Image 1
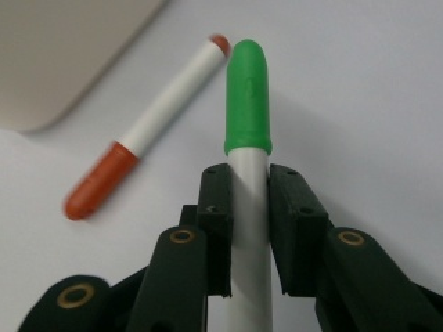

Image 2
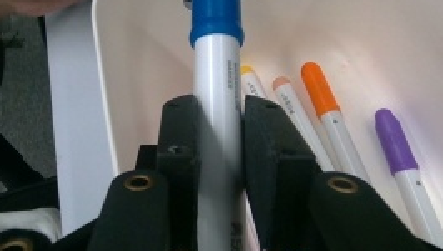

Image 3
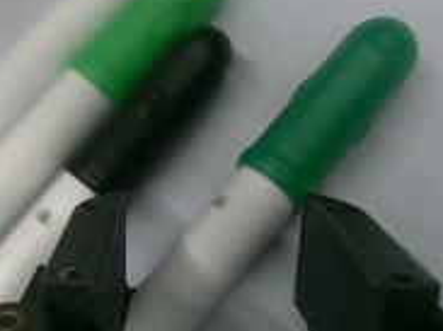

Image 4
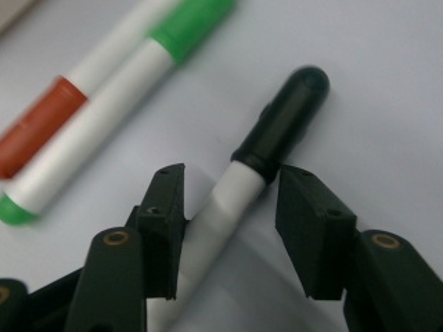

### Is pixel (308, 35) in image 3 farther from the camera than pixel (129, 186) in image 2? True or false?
true

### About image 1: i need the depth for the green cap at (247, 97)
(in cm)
10.9 cm

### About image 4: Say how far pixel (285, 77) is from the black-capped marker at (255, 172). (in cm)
4.5 cm

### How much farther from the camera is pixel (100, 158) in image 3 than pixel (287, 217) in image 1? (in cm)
3.1 cm

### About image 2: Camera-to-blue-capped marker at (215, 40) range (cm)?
10.5 cm

